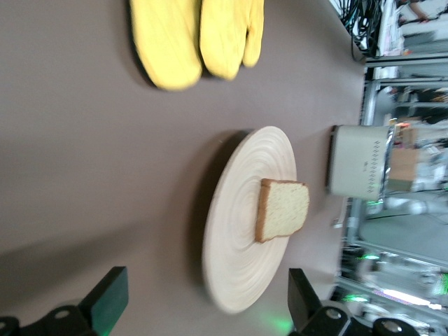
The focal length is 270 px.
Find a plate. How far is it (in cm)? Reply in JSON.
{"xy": [241, 231], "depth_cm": 41.0}
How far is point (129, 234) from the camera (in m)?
0.267
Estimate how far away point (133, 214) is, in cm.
26.8
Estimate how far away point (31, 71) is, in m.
0.179
